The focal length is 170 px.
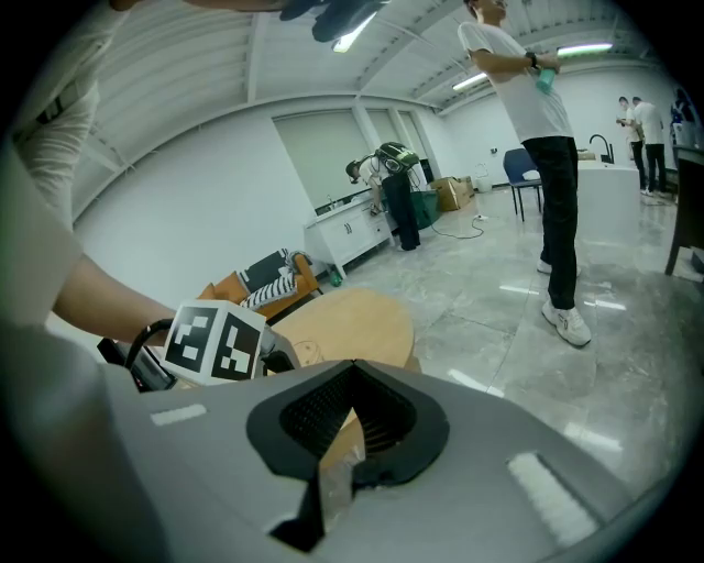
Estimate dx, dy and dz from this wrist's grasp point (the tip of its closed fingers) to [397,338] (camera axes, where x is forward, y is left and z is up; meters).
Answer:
(0.190, -0.085, -0.059)

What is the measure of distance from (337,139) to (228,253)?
2.301 meters

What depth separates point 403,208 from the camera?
1.623 meters

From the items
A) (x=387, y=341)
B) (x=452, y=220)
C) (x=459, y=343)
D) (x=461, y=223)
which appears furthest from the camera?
(x=452, y=220)

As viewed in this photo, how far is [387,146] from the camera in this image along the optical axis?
1313mm

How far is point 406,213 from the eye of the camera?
1657mm

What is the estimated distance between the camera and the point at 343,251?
183.7 centimetres

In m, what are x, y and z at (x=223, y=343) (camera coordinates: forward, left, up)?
(0.097, 0.096, -0.047)

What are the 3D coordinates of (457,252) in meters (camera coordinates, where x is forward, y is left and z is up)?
(1.335, -0.901, 0.233)

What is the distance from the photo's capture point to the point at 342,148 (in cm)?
221.9

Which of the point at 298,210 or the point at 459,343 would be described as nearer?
the point at 459,343

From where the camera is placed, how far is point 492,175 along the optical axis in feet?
9.587

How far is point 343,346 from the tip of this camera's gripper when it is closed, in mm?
247

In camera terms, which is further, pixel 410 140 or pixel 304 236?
pixel 410 140

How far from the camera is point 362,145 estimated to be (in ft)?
7.801

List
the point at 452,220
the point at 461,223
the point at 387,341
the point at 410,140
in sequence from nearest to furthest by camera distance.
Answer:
the point at 387,341 < the point at 461,223 < the point at 452,220 < the point at 410,140

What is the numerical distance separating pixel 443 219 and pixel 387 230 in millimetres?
1067

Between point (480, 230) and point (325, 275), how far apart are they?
1.987m

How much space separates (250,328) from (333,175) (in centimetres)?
264.6

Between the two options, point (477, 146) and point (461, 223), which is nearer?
point (461, 223)

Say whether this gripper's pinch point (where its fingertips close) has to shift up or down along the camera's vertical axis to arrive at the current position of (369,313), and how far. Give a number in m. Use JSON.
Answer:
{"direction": "down", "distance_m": 0.035}

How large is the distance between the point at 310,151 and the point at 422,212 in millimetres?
1867

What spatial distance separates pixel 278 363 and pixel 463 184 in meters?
3.860

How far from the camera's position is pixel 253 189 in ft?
5.337

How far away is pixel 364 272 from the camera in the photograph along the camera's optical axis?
1.821 m

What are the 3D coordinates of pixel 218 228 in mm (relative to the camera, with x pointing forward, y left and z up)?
(1506, 1549, 567)

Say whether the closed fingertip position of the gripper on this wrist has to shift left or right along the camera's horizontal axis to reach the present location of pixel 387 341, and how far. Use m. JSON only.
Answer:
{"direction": "right", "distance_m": 0.067}
